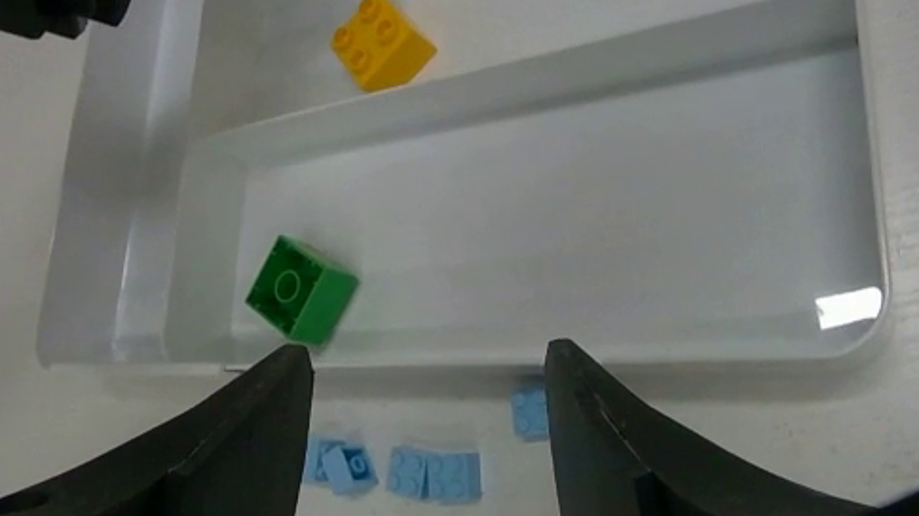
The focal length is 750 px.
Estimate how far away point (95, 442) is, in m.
0.382
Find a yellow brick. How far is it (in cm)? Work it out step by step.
Position in the image: (380, 46)
Opposite edges: (352, 75), (407, 20)
Apparent size = sqrt((407 - 352)^2 + (75 - 20)^2) = 78 px
True size: about 3.1 cm
Distance = focal length * true size / apparent size = 750 * 3.1 / 78 = 29.8 cm
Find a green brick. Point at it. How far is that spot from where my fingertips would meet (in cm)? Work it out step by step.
Where the fingertips would meet: at (427, 358), depth: about 14.9 cm
Green brick: at (300, 293), depth: about 29.2 cm
Ahead = object depth - fingertip depth = 29.2 - 14.9 = 14.3 cm
Right of the fingertips: about -5.4 cm
Down from the fingertips: about -0.7 cm
Straight-line distance = sqrt(ahead^2 + right^2 + down^2) = sqrt(14.3^2 + (-5.4)^2 + (-0.7)^2) = 15.3 cm
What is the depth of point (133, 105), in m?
0.408
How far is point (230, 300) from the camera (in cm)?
33.9
